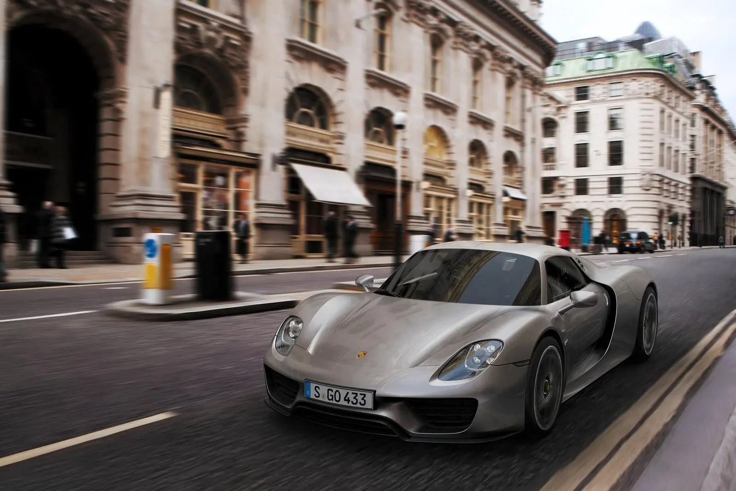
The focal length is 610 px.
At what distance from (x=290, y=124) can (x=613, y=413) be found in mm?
20478

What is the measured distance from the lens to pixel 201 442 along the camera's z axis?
11.0 feet

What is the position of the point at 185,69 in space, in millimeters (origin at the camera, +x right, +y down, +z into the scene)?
(-6108, -5877, 20344)

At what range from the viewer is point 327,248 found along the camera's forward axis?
22078mm

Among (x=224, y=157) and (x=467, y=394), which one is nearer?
(x=467, y=394)

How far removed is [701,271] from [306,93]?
1549 cm

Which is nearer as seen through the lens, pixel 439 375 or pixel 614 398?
pixel 439 375

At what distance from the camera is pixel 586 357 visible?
4.29 metres

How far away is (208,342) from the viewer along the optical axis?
625 cm

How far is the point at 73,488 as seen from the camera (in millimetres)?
2734

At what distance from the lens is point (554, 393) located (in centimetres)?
360

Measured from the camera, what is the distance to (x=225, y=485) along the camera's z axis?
9.20 ft

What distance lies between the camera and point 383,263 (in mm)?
22047

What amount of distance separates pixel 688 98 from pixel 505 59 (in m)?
45.9

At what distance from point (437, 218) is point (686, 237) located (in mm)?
55419

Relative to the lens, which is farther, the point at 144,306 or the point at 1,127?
the point at 1,127

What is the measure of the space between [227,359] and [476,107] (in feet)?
108

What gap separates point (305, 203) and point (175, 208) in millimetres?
6511

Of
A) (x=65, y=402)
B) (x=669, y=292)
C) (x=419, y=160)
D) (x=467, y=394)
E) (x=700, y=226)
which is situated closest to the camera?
(x=467, y=394)

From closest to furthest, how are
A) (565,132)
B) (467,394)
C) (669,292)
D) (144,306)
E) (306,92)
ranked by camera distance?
(467,394) → (144,306) → (669,292) → (306,92) → (565,132)

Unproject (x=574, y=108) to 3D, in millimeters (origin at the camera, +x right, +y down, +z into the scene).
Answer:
(21433, -14185, 62969)

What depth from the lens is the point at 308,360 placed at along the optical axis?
3439 mm

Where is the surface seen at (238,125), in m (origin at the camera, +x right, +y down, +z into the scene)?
(-4.55, -4.24, 21.42)
